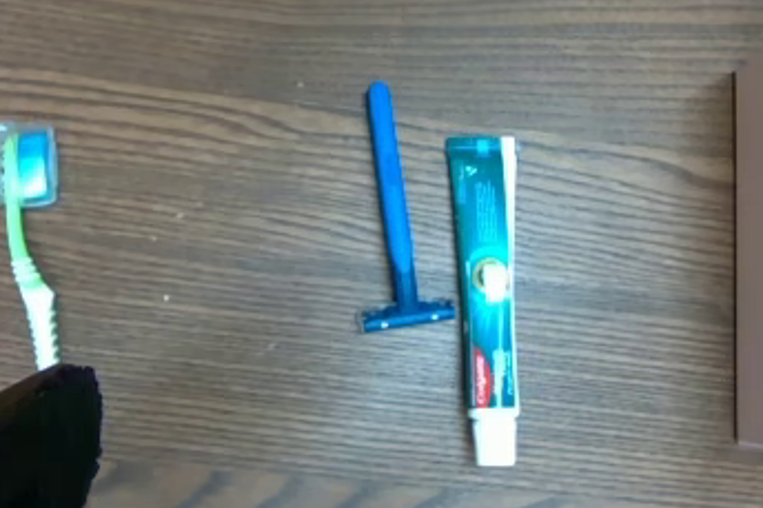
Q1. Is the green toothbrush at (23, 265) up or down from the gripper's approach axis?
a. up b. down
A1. b. down

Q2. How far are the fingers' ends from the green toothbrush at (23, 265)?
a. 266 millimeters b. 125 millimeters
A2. a. 266 millimeters

